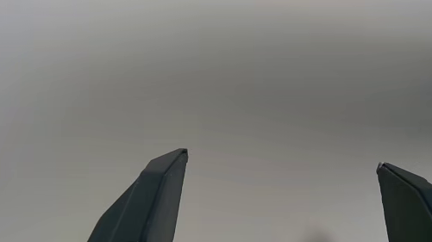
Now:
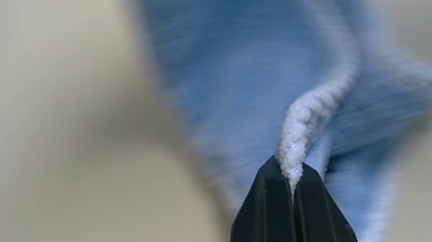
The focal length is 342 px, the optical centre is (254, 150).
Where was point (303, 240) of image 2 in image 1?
on the gripper
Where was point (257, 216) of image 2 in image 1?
on the gripper
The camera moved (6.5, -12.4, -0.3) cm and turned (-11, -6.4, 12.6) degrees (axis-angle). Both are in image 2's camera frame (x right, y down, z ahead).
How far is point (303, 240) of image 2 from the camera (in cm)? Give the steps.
Same point in image 1: it moves with the camera, so can't triangulate
Estimated depth ≈ 8.5 cm
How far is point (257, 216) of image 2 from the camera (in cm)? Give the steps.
Same point in image 1: it moves with the camera, so can't triangulate
Estimated depth ≈ 9.2 cm
